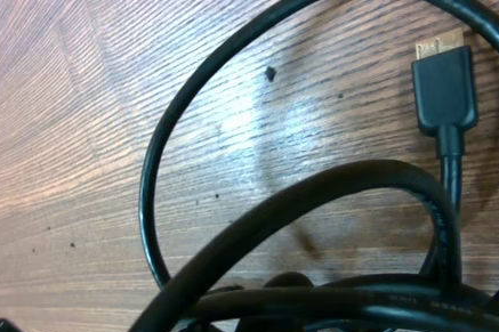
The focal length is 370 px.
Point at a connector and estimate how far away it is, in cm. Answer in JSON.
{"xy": [442, 64], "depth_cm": 10.0}
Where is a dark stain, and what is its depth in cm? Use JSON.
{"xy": [270, 73], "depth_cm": 14.1}
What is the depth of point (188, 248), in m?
0.19
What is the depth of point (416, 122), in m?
0.12
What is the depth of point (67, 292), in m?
0.30
